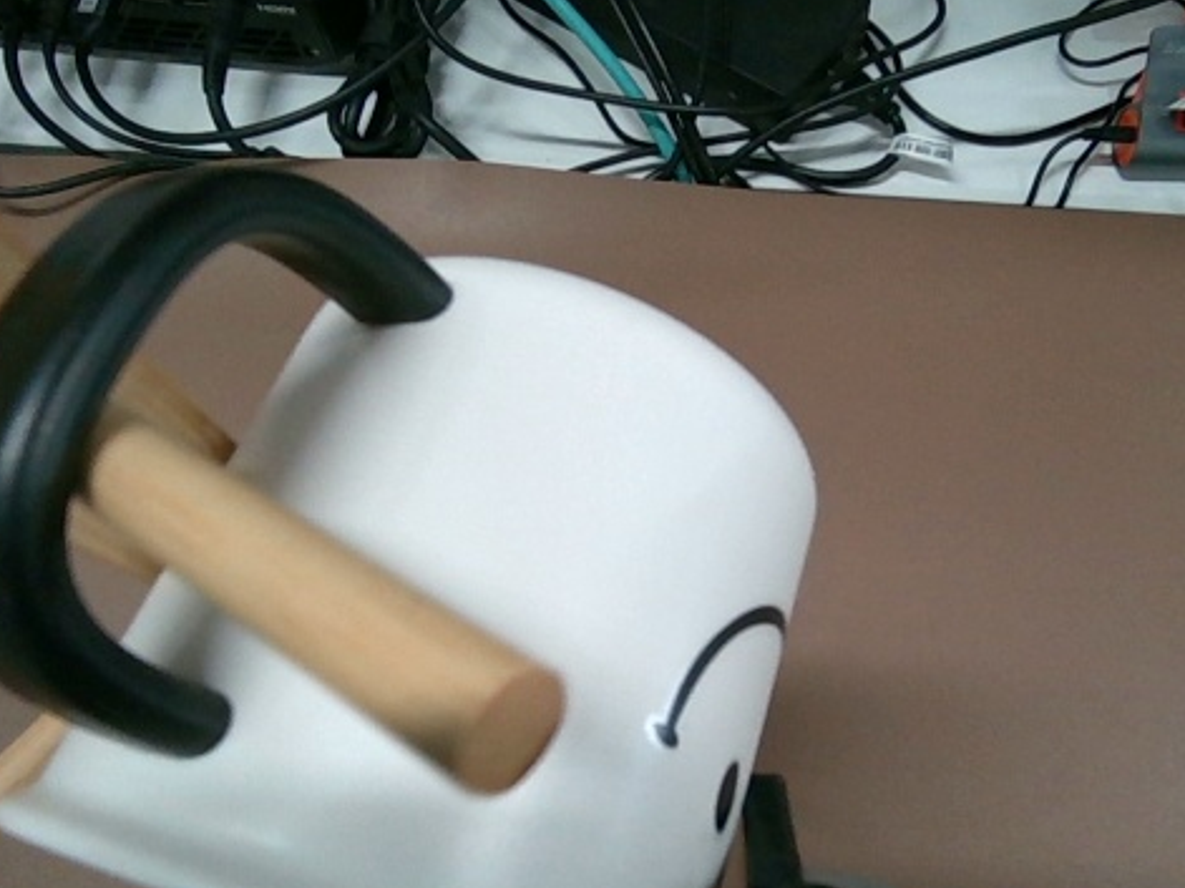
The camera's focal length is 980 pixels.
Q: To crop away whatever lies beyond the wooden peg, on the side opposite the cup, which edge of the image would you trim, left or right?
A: left
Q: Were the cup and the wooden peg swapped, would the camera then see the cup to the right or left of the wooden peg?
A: left
